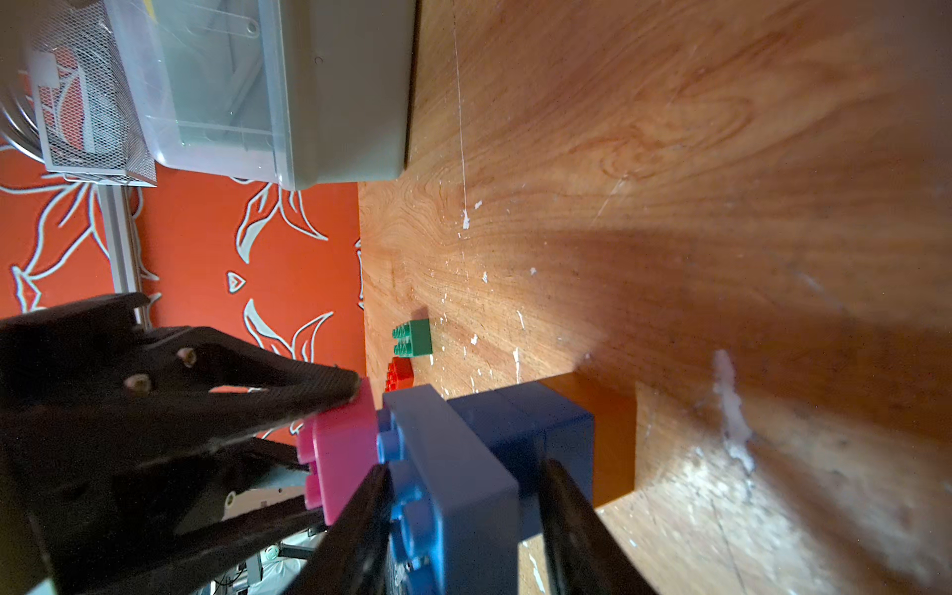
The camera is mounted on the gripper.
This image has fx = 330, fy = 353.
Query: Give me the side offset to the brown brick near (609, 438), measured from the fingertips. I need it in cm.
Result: Probably 4.6 cm right.
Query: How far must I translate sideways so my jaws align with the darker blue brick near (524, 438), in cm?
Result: 1.6 cm right, roughly.
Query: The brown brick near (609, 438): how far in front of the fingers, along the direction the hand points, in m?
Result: I'd say 0.016 m.
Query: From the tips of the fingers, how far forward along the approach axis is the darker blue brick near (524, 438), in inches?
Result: About 0.2 in.
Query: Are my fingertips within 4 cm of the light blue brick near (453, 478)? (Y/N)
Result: Y.
